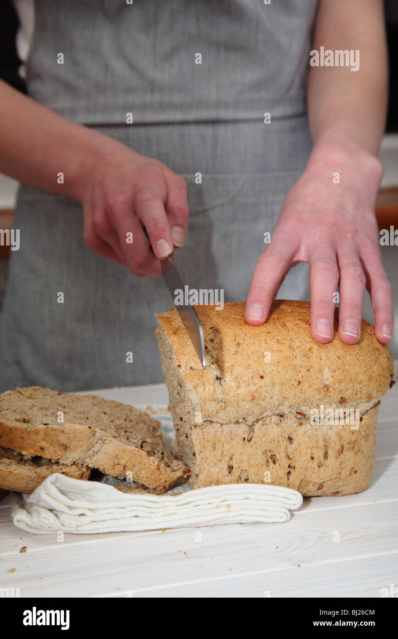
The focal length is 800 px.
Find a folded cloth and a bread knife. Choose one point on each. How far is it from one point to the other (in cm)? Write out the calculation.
Folded cloth: pixel (144, 509), depth ~ 62.3 cm
Bread knife: pixel (184, 309), depth ~ 64.3 cm
Gap in the image plane ~ 15.9 cm
Depth gap = 64.3 - 62.3 = 2.0 cm
Straight-line distance = sqrt(gap in the image plane**2 + depth gap**2) = sqrt(15.9**2 + 2.0**2) = 16.0 cm
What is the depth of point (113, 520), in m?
0.62
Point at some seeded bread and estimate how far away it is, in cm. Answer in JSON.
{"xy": [275, 399], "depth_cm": 63.3}
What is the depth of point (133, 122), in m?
0.90
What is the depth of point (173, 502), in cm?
62.9
